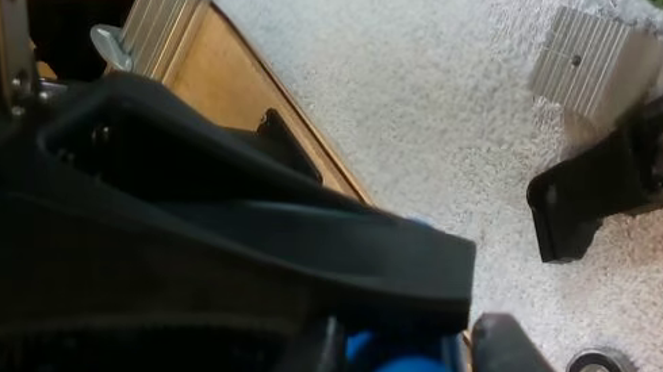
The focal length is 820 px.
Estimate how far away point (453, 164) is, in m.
0.426
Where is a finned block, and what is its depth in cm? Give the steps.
Location: (597, 60)
Edge pixels: (546, 43), (648, 89)
Size in pixels = √((648 − 546)² + (89 − 43)²) = 112 px
True size ≈ 4.6 cm
Distance from the camera = focal length × true size ÷ size in pixels = 820 × 4.6 ÷ 112 = 33.7 cm
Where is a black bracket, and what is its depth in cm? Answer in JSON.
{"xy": [635, 168], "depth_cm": 33.3}
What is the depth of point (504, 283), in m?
0.393
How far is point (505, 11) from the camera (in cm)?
41.3
